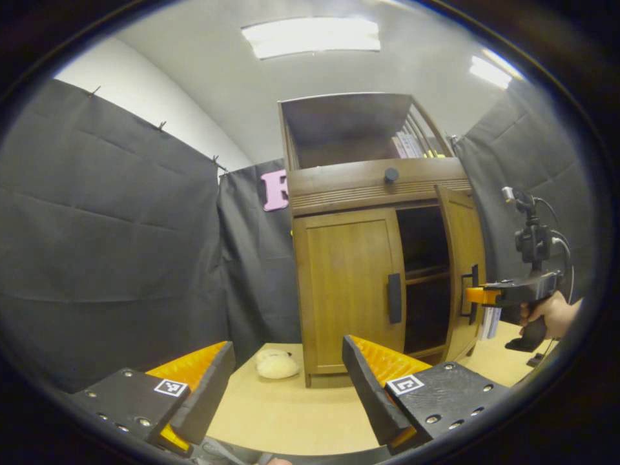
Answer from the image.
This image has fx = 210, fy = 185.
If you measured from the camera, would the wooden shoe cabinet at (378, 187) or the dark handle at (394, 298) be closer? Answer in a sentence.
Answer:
In the comparison between the wooden shoe cabinet at (378, 187) and the dark handle at (394, 298), the closer to the camera is the dark handle.
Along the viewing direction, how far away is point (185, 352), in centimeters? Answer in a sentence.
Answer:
Relative to the camera, point (185, 352) sits at a depth of 82.8 centimeters.
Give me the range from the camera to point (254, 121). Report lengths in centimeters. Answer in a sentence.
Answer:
Seen from the camera, point (254, 121) lies at a depth of 213.5 centimeters.
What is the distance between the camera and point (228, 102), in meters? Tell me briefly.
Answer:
Point (228, 102) sits 1.798 meters from the camera.
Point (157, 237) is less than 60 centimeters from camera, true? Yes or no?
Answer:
No
